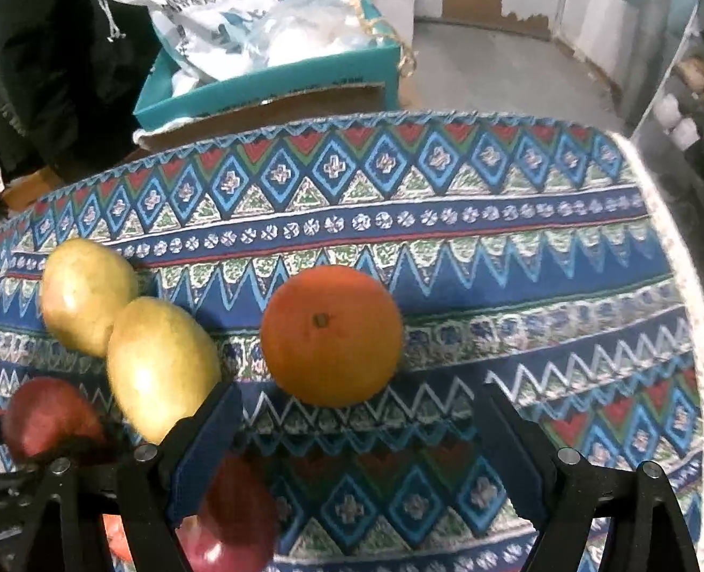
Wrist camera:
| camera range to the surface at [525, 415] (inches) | 6.0 |
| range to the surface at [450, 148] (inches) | 8.2 |
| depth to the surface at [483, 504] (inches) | 5.3 |
